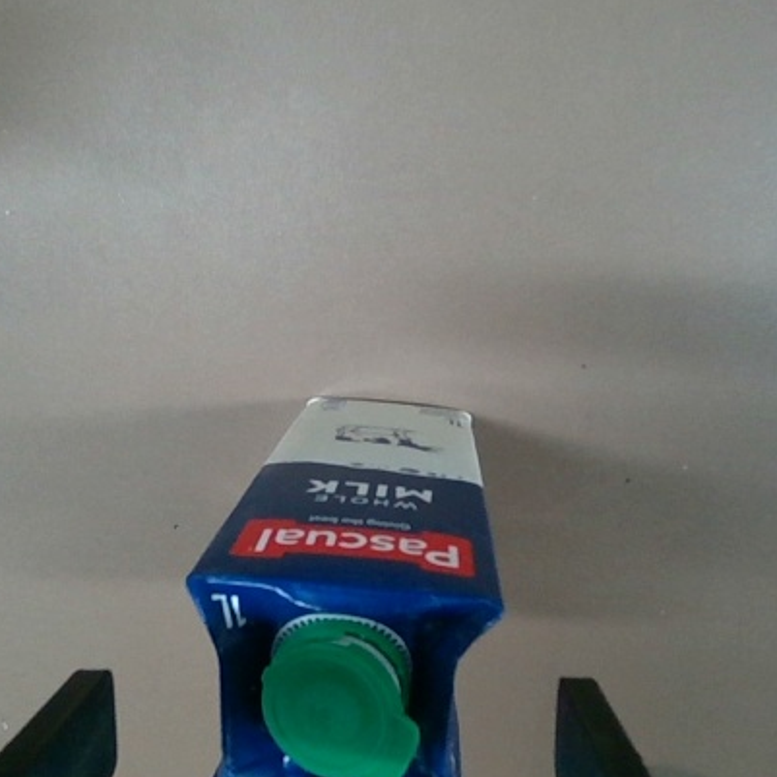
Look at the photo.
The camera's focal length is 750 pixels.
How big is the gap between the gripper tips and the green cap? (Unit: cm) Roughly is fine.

~2 cm.

